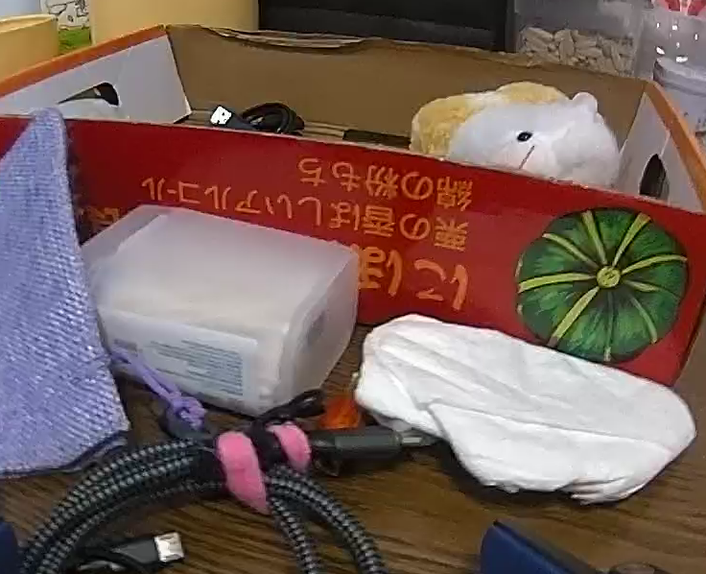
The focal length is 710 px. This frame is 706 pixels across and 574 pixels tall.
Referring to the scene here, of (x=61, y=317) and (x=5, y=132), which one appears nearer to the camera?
(x=61, y=317)

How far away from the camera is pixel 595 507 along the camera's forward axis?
19.2 cm

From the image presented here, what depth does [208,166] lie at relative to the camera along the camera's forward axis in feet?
0.815

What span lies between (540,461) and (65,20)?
2.013 ft

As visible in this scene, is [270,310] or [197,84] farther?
[197,84]

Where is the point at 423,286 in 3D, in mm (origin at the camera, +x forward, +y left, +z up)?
(249, -25, 0)

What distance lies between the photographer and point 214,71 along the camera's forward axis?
0.470 m

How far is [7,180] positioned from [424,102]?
0.896 feet

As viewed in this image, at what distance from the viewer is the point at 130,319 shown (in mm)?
204

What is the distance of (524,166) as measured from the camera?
274 millimetres

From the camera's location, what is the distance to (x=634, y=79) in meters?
0.397

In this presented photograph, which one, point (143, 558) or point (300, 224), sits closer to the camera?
point (143, 558)

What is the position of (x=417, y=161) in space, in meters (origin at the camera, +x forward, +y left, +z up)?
(0.227, -0.021, 0.040)

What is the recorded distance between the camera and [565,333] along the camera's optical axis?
9.50 inches

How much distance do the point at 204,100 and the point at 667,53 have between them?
40.9 cm

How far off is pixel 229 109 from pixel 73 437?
1.114ft

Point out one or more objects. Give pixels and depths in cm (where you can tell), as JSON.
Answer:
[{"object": "purple cloth pouch", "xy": [7, 345], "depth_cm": 20.8}, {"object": "coiled cable", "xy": [213, 565]}, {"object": "fluffy toy hamster", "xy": [529, 133], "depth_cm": 28.4}, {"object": "white cloth", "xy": [520, 412], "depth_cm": 20.0}, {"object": "box", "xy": [328, 201], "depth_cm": 24.3}, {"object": "clear plastic case", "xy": [223, 306]}]

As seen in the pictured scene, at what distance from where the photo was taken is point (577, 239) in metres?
0.224
